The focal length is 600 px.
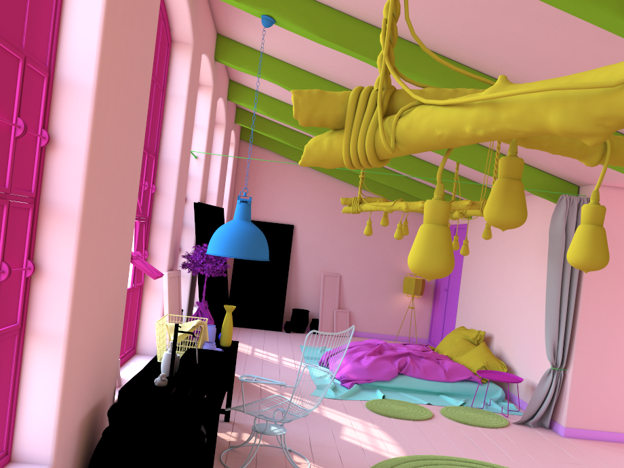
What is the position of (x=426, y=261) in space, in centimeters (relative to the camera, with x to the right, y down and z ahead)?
(24, 6, 127)

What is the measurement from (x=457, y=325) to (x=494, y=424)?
423 cm

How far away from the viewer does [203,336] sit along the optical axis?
4.87m

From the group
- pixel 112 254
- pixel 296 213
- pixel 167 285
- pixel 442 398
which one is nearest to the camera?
pixel 112 254

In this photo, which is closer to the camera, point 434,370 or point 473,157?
point 473,157

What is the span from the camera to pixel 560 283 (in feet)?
22.7

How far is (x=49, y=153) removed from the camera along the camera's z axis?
2.81 m

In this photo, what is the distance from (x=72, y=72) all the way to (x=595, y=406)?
6.57 metres

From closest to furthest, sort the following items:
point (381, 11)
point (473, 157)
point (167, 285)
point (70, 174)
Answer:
point (70, 174) < point (381, 11) < point (167, 285) < point (473, 157)

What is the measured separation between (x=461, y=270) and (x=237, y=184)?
4882mm

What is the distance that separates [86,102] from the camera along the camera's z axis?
2823 mm

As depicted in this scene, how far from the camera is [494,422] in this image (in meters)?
7.00

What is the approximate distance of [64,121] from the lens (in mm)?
2816

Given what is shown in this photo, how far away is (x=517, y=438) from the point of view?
657 cm

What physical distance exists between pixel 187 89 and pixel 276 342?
6.42 m

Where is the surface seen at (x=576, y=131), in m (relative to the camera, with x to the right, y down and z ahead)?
(0.44, -0.17, 1.00)

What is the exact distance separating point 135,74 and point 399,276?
9939 mm

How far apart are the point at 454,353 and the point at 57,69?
7572 millimetres

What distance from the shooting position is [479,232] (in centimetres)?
1054

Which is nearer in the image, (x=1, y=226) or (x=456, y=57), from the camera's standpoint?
(x=1, y=226)

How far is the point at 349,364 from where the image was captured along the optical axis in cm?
833

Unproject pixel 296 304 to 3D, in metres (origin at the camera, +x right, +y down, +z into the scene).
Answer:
(-0.32, 1.50, 12.67)

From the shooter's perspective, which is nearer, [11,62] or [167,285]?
[11,62]
